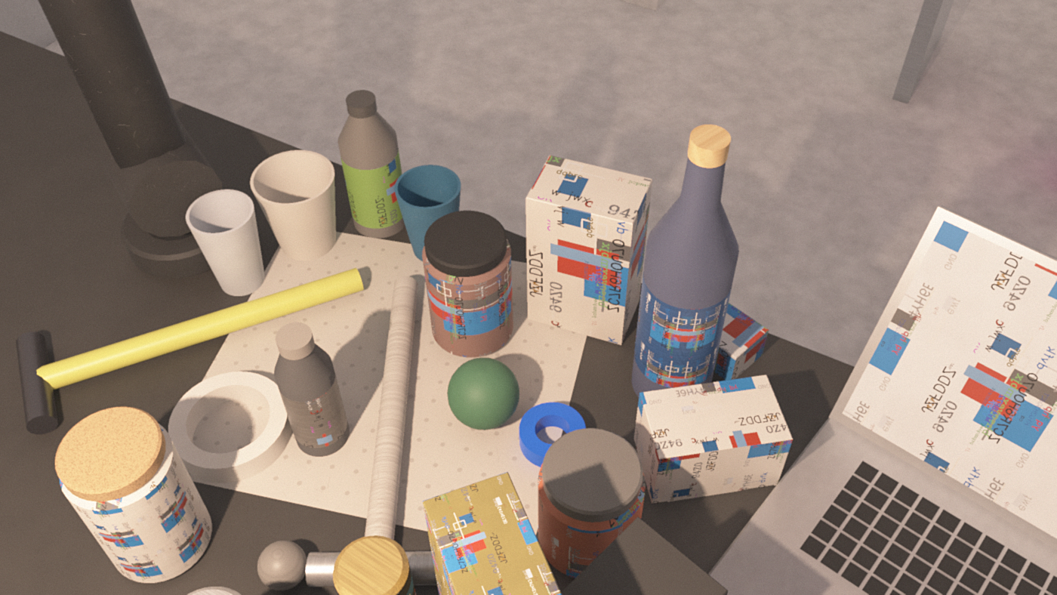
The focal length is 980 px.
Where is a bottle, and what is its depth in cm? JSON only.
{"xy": [687, 275], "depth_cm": 78.7}
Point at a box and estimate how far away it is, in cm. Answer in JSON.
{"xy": [710, 439], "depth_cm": 81.9}
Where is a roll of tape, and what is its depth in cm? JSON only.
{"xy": [240, 458], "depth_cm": 87.0}
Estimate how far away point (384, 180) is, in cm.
103.0
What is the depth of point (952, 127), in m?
2.603
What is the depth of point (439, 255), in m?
0.884
